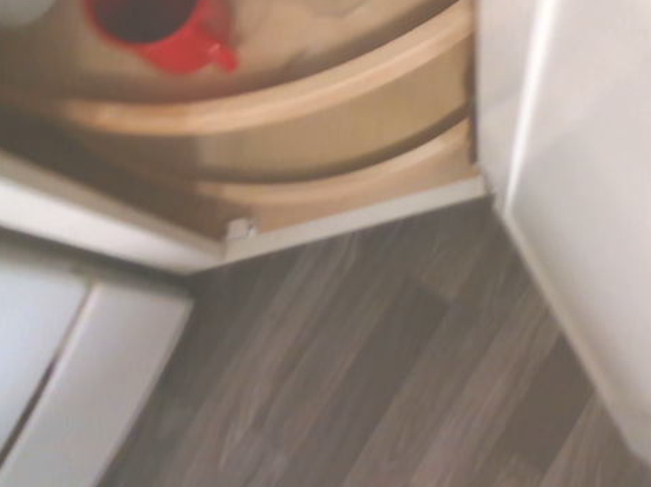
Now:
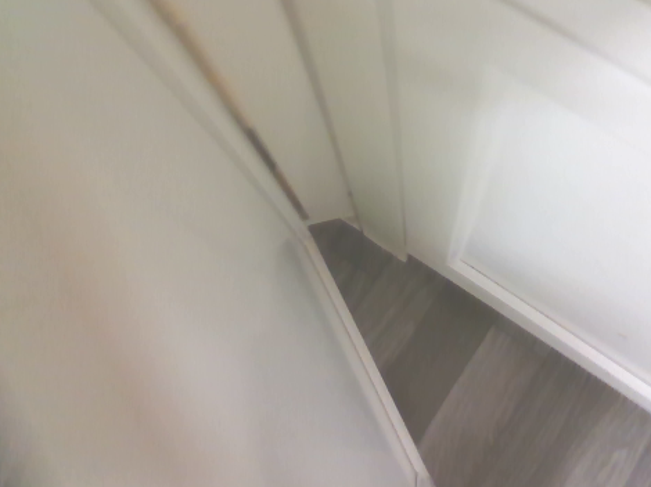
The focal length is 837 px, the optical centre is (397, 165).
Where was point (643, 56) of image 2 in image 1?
out of view
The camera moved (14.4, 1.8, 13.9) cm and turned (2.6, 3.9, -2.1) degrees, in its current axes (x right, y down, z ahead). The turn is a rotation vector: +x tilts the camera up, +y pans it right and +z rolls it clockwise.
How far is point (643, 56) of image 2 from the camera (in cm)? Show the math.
In image 1: out of view, so can't triangulate
Depth by eye ≈ 24.7 cm
